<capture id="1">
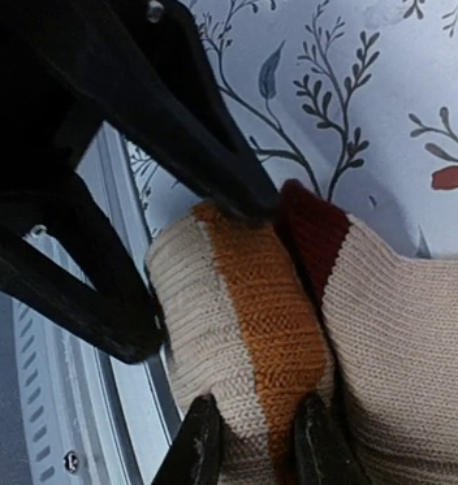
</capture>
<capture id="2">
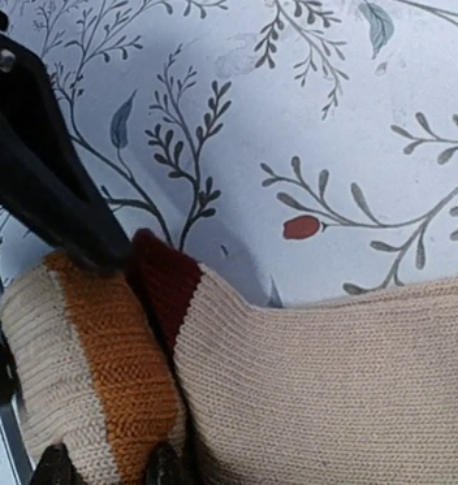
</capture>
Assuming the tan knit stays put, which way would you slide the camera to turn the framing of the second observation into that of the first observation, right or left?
left

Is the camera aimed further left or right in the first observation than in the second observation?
left

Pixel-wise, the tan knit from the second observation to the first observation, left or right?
right

